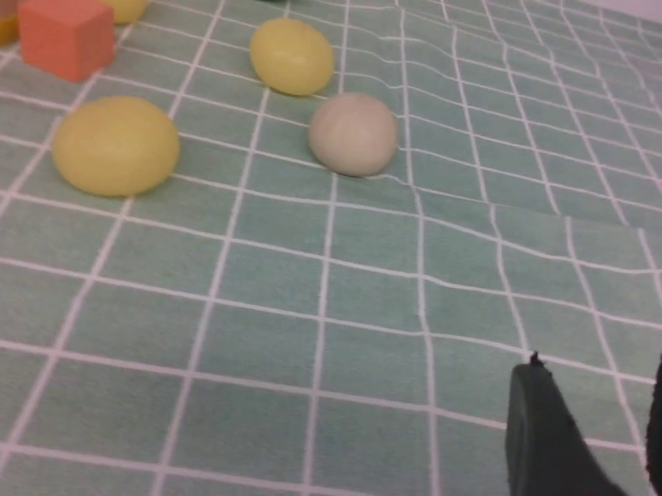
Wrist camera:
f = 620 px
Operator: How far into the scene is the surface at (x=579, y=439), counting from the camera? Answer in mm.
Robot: 84
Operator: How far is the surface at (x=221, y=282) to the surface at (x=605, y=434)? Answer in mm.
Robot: 178
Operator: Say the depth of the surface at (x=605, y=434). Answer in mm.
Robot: 259
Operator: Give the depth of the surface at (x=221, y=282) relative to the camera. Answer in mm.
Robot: 282
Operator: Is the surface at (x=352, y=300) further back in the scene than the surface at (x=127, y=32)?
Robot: No
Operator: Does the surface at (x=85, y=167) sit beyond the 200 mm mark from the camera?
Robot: Yes
